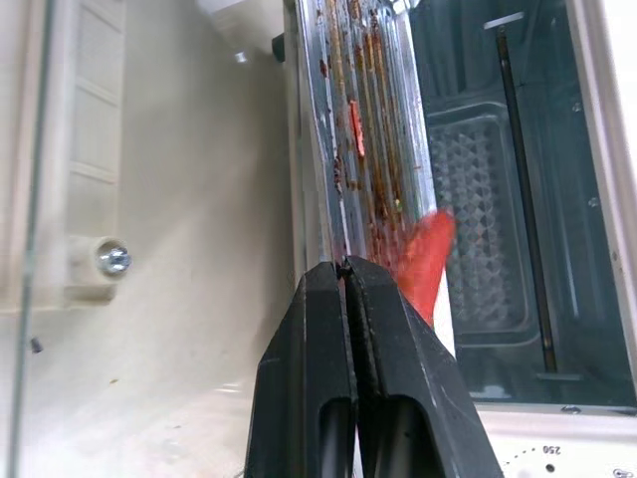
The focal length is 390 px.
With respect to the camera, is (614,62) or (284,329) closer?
(284,329)

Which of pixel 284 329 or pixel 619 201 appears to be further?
pixel 619 201

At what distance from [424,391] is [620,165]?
0.17 meters

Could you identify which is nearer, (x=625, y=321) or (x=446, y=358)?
(x=446, y=358)

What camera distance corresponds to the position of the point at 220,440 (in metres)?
0.20

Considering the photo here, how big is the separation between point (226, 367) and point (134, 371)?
0.207 feet

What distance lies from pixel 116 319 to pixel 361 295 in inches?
4.85

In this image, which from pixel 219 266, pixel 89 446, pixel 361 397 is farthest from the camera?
pixel 219 266

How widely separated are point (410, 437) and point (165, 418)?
0.15m

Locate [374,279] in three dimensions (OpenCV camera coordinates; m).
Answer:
(0.012, 0.008, 0.079)

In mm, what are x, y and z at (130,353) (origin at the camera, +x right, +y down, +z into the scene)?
(-75, 47, 161)

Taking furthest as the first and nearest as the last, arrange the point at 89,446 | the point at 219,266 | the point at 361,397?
the point at 219,266, the point at 89,446, the point at 361,397

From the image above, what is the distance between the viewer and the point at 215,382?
20.5 cm

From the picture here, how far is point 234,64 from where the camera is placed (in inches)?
10.72

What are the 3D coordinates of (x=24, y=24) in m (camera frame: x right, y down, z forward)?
(-0.096, -0.072, 0.129)

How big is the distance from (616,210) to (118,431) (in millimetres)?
227

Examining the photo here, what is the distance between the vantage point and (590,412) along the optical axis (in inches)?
6.83

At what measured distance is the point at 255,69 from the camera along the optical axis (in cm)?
29.5

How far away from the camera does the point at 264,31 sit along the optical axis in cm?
30.3

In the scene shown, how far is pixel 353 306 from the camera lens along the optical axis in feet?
0.25

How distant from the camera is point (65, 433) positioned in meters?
0.13

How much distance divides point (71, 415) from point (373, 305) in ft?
0.40

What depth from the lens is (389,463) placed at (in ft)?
0.20
